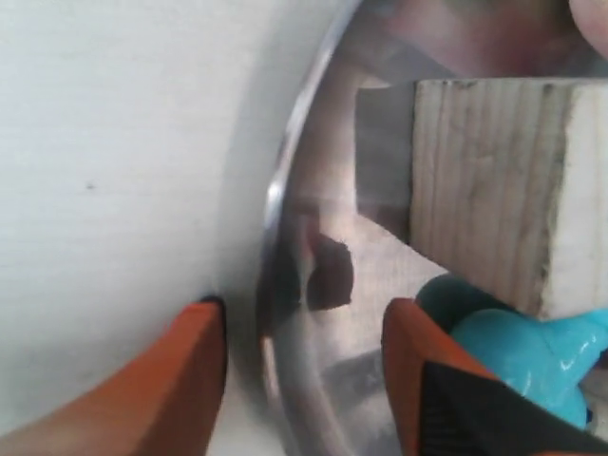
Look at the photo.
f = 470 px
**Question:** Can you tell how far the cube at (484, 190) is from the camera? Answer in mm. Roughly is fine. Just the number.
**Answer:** 107

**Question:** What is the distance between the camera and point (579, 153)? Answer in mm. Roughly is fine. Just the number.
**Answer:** 89

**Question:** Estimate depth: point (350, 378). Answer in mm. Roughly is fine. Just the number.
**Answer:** 133

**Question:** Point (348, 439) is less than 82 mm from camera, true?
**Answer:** Nope.

